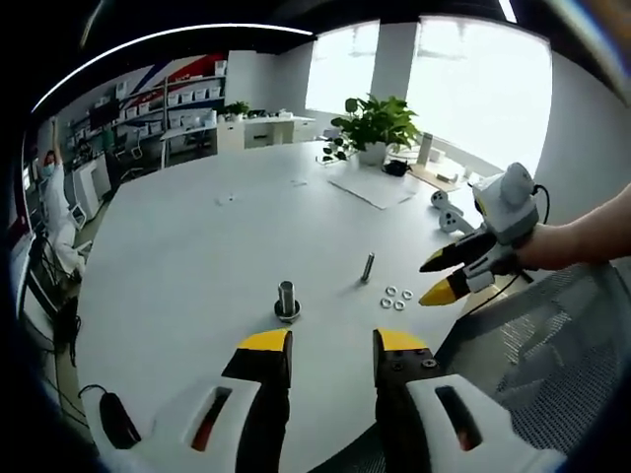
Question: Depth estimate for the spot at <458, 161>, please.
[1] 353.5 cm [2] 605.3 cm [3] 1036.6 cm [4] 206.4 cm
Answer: 4

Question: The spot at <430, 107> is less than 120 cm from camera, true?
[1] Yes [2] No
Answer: 2

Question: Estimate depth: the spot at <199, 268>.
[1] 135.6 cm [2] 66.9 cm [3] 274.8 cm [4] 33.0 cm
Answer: 4

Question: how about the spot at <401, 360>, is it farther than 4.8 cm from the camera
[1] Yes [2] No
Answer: 1

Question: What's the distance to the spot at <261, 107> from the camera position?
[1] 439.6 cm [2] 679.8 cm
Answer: 1

